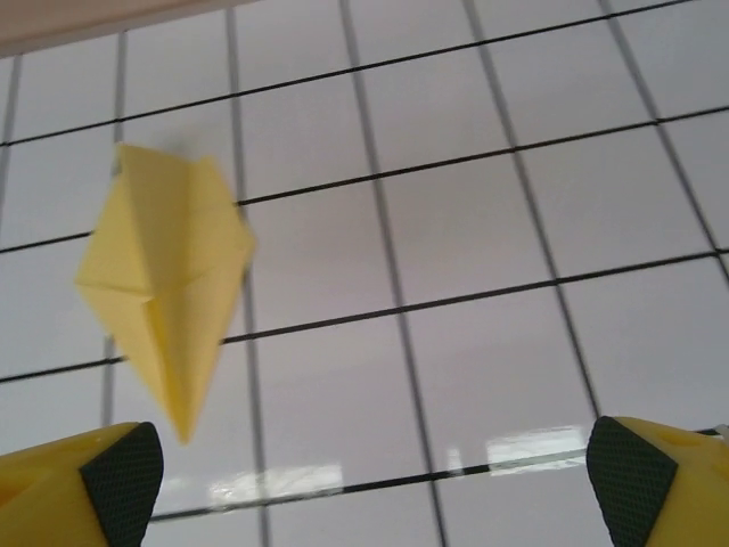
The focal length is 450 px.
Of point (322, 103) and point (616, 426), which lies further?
point (322, 103)

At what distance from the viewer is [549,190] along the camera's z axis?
304 millimetres

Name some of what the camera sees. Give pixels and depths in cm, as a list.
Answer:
- paper plane (165, 275): 30.5 cm

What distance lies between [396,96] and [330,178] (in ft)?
0.277

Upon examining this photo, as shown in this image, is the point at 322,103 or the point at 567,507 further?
the point at 322,103

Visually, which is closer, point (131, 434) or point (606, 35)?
point (131, 434)

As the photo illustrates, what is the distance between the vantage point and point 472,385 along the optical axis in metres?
0.269

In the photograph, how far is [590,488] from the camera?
24.5 cm

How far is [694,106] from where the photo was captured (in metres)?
0.311

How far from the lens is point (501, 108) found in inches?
12.94

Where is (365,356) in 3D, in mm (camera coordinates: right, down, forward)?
(1, 49, 282)

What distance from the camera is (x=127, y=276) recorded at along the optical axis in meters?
0.317

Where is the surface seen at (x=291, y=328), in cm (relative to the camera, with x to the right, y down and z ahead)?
(-4.8, 3.3, 29.5)

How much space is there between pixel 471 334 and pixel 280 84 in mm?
247

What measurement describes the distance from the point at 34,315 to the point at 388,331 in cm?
25.4

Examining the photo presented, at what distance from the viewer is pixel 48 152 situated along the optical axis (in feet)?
1.198

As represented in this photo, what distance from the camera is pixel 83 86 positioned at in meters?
0.384

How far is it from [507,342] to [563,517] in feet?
0.324
